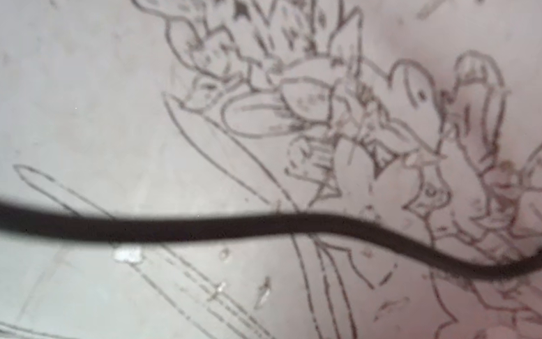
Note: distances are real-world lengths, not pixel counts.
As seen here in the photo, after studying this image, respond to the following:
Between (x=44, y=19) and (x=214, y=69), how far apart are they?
29 mm

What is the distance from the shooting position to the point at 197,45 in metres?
0.079

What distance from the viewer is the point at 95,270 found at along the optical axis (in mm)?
93

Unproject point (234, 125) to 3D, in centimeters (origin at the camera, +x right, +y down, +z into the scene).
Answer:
(-0.6, -0.6, 8.0)

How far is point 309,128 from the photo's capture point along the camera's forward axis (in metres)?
0.077

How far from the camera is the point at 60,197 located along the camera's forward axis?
0.092 m

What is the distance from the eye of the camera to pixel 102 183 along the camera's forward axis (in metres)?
0.089

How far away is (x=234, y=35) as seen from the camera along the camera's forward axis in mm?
77

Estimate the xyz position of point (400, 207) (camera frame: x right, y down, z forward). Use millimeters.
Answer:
(22, 6, 76)

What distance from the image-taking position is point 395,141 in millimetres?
74

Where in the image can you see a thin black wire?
(169, 229)

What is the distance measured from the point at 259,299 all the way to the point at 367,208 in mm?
26

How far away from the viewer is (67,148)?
0.292ft
